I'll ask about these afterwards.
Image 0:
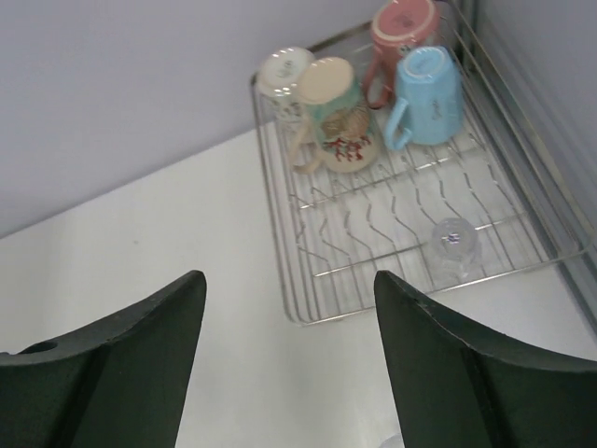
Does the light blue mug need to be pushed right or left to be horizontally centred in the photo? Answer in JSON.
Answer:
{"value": "left"}
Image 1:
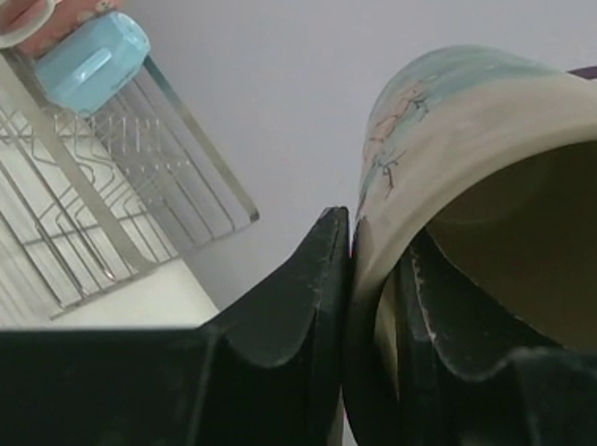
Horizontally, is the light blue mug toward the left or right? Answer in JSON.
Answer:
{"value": "left"}
